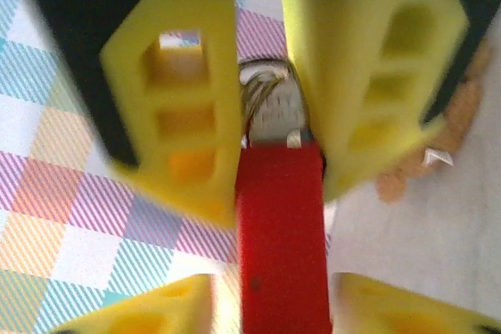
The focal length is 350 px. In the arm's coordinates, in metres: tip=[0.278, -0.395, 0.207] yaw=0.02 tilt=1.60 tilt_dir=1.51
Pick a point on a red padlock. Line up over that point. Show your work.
Red padlock: pixel (283, 248)
Spot straight below the gripper: right of the image
Error right in the image ≈ 0.021 m, after correcting for the viewing angle (in raw pixels, the point is left of the landing spot)
Error up in the image ≈ -0.011 m
Image right, in the arm's axes = (cos(yaw), sin(yaw)) = (cos(0.02), sin(0.02)) = (1.000, 0.020)
Image up, in the arm's axes = (-sin(yaw), cos(yaw)) = (-0.020, 1.000)
Move = error right × image right + error up × image up = 0.021 × (1.000, 0.020) + (-0.011) × (-0.020, 1.000) = (0.021, -0.011) m
Target = tip + move = (0.278, -0.395) + (0.021, -0.011) = (0.299, -0.406) m
Distance to move = √(0.021² + (-0.011)²) = 0.024 m
Lined up to begin with (within 0.02 m)? 0.024 ≥ 0.02, so no
